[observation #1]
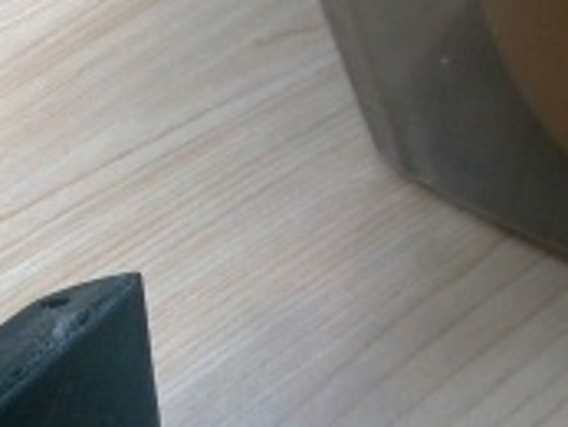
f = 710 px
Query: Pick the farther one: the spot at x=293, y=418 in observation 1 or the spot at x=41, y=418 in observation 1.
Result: The spot at x=293, y=418 in observation 1 is farther.
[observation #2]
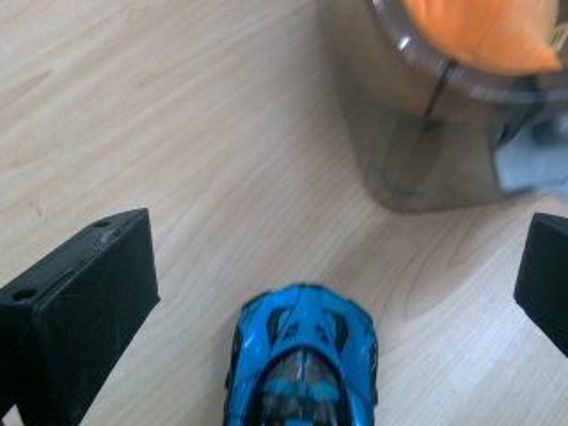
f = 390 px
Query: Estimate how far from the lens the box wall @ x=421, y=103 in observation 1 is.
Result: It's 0.147 m away.
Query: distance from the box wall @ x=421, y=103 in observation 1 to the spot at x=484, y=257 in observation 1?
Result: Somewhere around 0.040 m.
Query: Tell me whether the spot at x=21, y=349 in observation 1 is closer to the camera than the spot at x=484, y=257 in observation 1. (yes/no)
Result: yes
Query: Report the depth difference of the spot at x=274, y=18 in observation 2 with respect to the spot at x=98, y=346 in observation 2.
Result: Close to 0.211 m.
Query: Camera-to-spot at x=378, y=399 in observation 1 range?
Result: Approximately 0.149 m.
